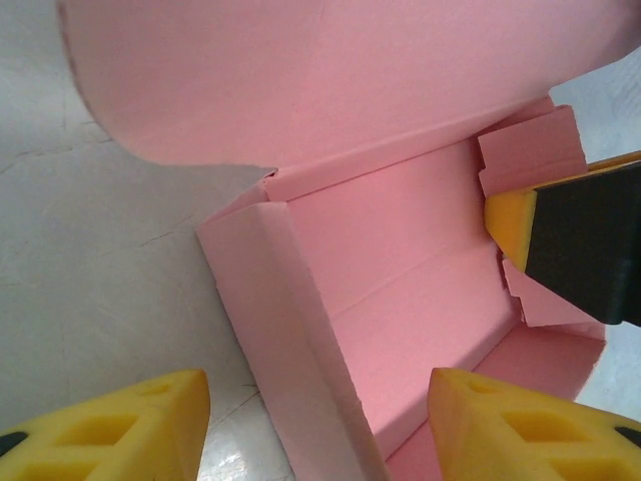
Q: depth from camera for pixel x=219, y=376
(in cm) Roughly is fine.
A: 11 cm
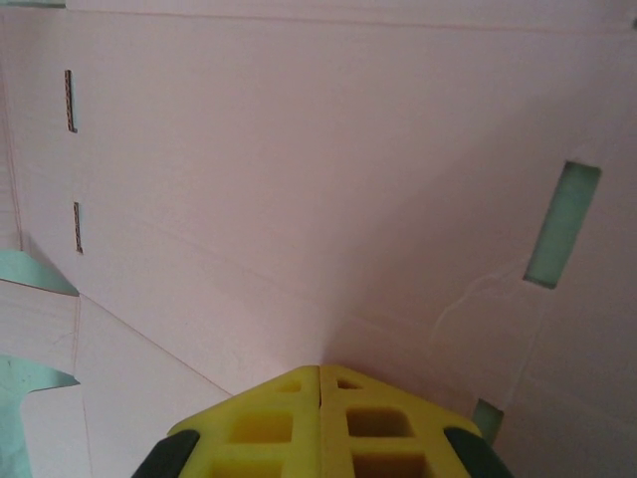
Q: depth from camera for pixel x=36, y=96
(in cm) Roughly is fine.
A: 14 cm
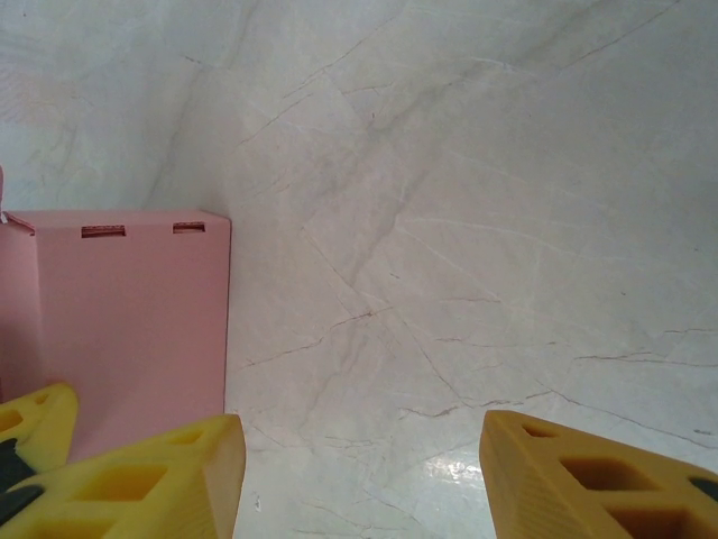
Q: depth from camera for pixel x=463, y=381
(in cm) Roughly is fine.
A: 18 cm
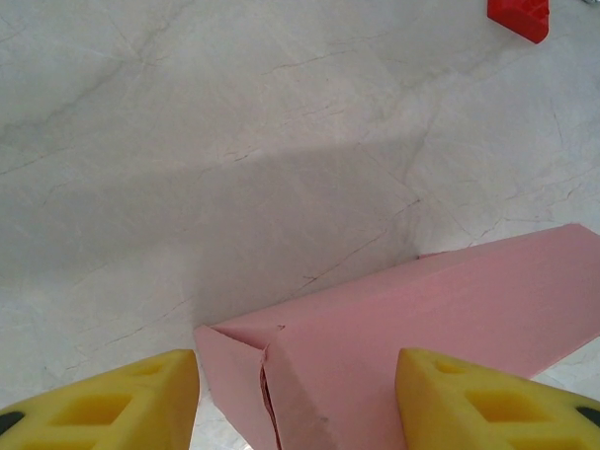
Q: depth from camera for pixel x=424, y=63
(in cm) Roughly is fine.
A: 29 cm
